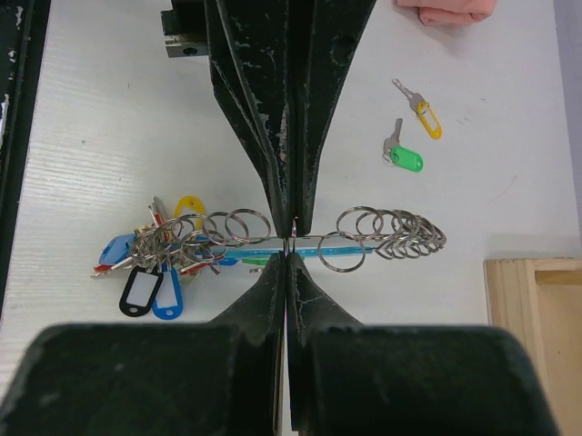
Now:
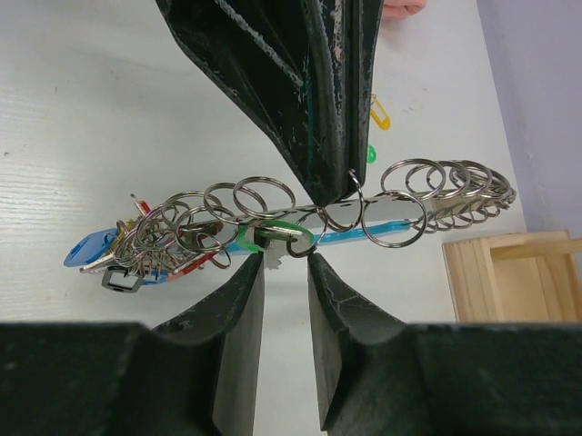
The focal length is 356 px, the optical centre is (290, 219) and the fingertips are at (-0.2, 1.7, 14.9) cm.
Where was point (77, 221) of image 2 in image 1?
[136, 205]
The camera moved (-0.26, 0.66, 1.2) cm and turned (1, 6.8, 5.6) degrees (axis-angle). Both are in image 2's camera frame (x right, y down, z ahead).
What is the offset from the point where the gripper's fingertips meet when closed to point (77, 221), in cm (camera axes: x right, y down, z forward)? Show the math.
In image 1: (136, 205)
Lens distortion: small
Without the rotation = (136, 205) rotated by (-1, -6.8, -5.6) degrees = (83, 229)
Disparity in y = 229 - 221 = 8 px, too small to triangulate
Depth: about 24.4 cm
Right of the camera: about -14.8 cm
Down from the camera: about 0.1 cm
From the fingertips = (right, down, depth) - fingertips = (-14.8, 0.1, 24.4) - (-0.2, 1.7, 14.9) = (-14.6, -1.6, 9.5) cm
Would the fingertips close on that exact spot? no
